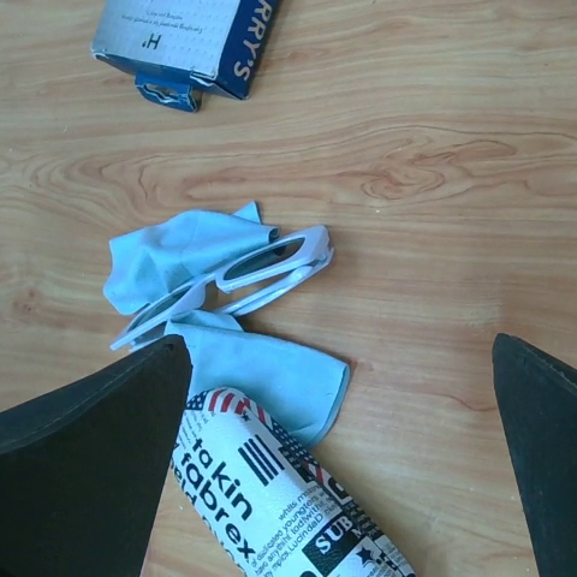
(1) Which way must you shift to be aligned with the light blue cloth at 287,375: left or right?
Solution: Left.
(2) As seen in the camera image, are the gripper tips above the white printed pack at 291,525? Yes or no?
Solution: Yes.
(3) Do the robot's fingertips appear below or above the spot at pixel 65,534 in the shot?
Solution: Above.
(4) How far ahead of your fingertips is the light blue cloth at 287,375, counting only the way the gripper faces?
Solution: 2.4 in.
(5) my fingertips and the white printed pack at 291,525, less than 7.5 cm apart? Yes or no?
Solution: No.
